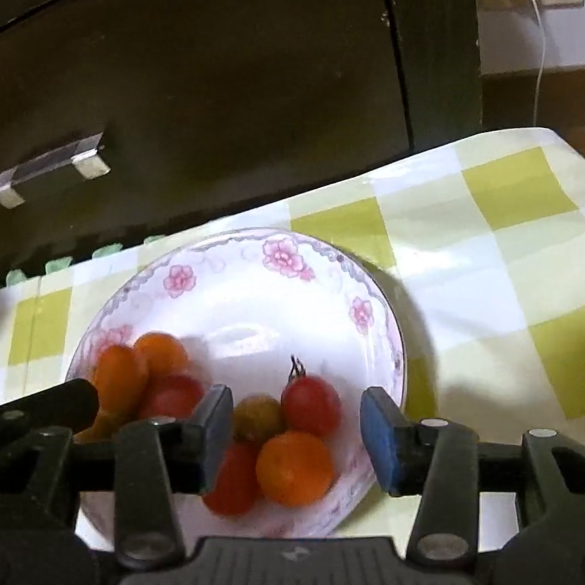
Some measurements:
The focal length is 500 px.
(1) How much is the width of the orange?
(1) 5 cm
(2) 3 cm
Solution: (2)
(2) What's the distance to the flowered bowl from the camera position?
(1) 25 cm
(2) 36 cm
Solution: (1)
(3) Judging from the image, how far is the desk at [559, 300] from the orange at [294, 469]?
(1) 16 cm
(2) 23 cm
(3) 34 cm
(4) 11 cm
Solution: (1)
